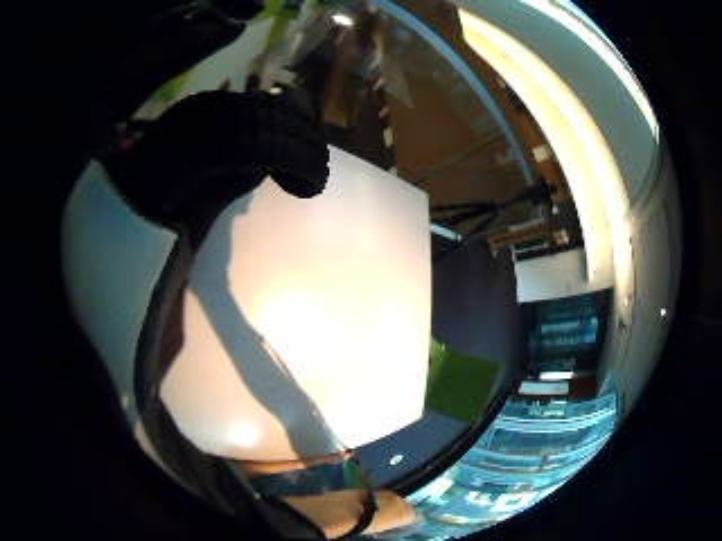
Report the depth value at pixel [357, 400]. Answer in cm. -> ~32.5 centimeters
